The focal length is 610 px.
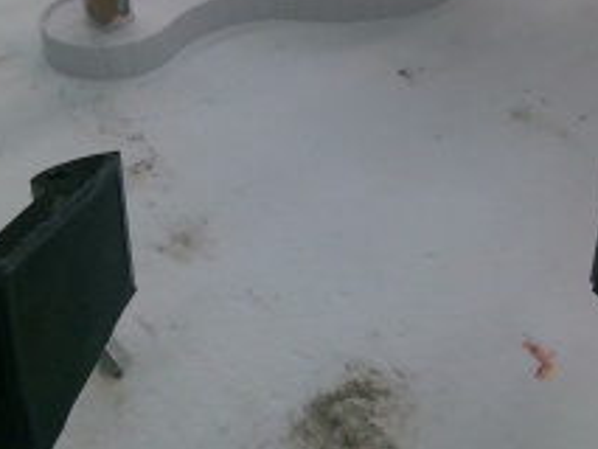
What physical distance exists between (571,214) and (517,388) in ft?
0.240

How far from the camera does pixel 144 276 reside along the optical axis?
0.595 feet

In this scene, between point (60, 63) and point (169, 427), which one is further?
point (60, 63)

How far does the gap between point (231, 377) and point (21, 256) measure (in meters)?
0.096

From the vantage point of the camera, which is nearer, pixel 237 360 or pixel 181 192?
pixel 237 360

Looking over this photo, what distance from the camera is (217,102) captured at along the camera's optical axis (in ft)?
0.799

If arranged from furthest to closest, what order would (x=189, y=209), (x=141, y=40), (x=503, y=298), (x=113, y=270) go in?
1. (x=141, y=40)
2. (x=189, y=209)
3. (x=503, y=298)
4. (x=113, y=270)

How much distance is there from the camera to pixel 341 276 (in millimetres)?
183

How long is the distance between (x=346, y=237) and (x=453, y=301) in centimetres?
3.9

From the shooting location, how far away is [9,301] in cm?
6.9

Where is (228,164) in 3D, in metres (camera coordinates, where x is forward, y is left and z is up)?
(0.217, 0.025, 0.022)

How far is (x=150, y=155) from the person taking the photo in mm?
219

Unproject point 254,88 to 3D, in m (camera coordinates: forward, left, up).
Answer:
(0.250, 0.019, 0.057)

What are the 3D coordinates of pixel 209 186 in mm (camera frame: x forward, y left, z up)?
(209, 31, 13)

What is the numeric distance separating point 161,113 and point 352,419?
0.141 metres

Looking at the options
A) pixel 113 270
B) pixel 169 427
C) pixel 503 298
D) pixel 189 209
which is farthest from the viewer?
pixel 189 209

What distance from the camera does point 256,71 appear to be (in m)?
0.260

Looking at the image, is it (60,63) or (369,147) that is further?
(60,63)

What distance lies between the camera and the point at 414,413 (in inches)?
6.07

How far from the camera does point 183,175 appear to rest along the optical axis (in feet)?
0.698

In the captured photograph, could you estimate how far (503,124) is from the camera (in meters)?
0.238

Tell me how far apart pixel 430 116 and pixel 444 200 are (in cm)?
4.8

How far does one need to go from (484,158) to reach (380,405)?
10.9 cm
